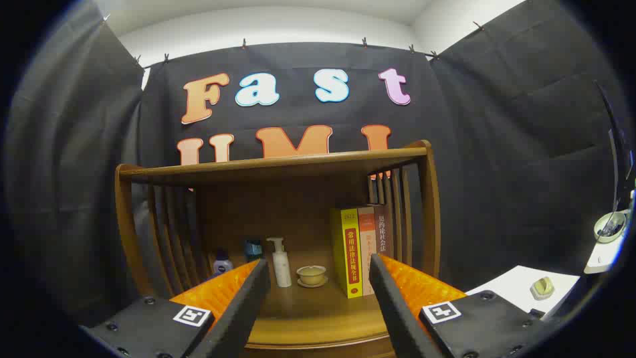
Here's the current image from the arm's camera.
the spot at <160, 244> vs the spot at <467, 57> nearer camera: The spot at <160, 244>.
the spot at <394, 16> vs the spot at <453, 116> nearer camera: The spot at <453, 116>.
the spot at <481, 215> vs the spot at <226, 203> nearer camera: The spot at <226, 203>.
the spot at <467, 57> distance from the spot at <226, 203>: 182.5 centimeters.
